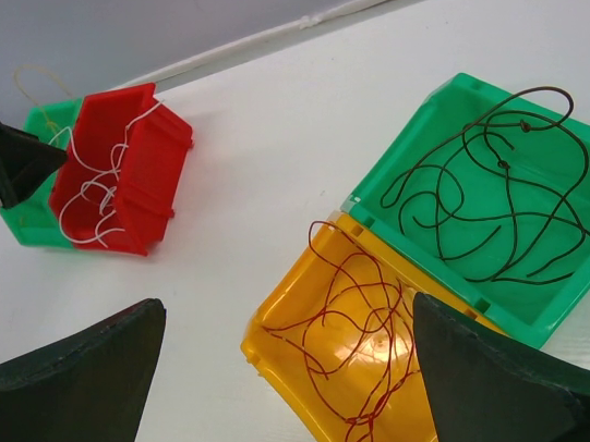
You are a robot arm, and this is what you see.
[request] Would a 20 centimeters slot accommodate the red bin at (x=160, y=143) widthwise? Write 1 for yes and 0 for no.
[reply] 1
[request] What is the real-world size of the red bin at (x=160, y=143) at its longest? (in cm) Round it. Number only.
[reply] 19
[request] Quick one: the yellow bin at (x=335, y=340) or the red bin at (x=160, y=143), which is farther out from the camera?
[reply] red bin
